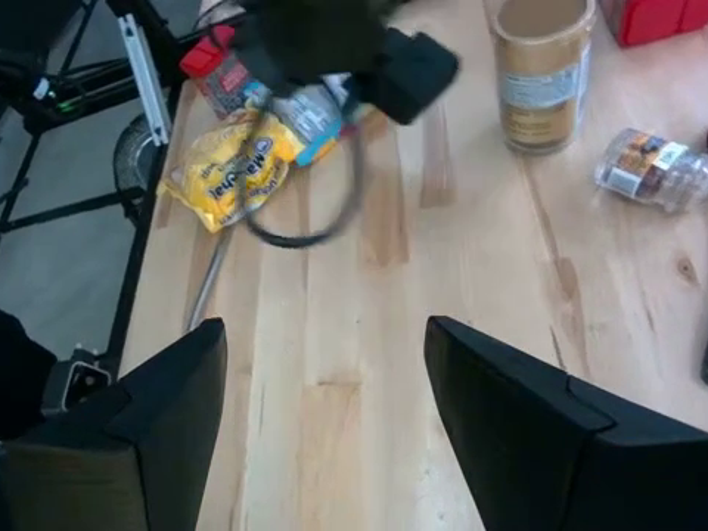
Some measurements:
Am I to the right of the small red-topped box @ x=645, y=21, meaning I should slide left?
(1) No
(2) Yes
(1)
The snack bag @ x=199, y=183 is on the left or the right of the end effector?
(1) left
(2) right
(1)
How far is it, along the gripper's heading, from the fingertips to the snack bag @ x=199, y=183?
(1) 0.227 meters
(2) 0.567 meters
(3) 0.359 meters
(4) 0.896 meters
(3)
how far ahead along the gripper direction is the small red-topped box @ x=645, y=21
(1) 0.319 meters
(2) 0.182 meters
(1)
How far is the small red-topped box @ x=645, y=21 from the tool's pointing line, up or down, in the wrist camera image?
(1) down: 0.102 meters
(2) up: 0.102 meters
(2)
